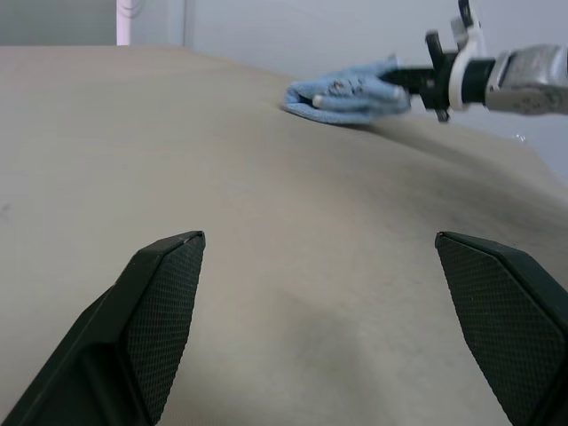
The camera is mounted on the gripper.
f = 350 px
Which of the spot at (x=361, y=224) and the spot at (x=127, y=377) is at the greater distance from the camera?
The spot at (x=361, y=224)
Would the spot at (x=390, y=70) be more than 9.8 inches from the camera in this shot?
Yes
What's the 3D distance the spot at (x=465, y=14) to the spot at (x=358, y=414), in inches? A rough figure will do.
17 inches
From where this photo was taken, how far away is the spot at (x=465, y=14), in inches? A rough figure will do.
15 inches
